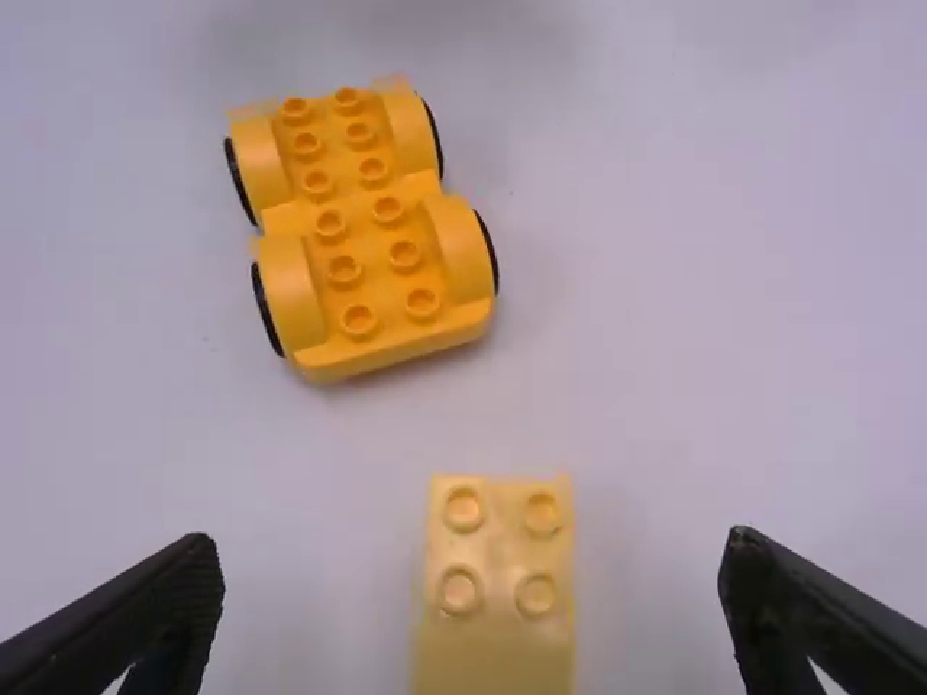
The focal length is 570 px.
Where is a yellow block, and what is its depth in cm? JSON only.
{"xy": [497, 639], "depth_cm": 10.8}
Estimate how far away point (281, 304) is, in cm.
13.3
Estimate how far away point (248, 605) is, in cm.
12.9
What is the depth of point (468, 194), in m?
0.19
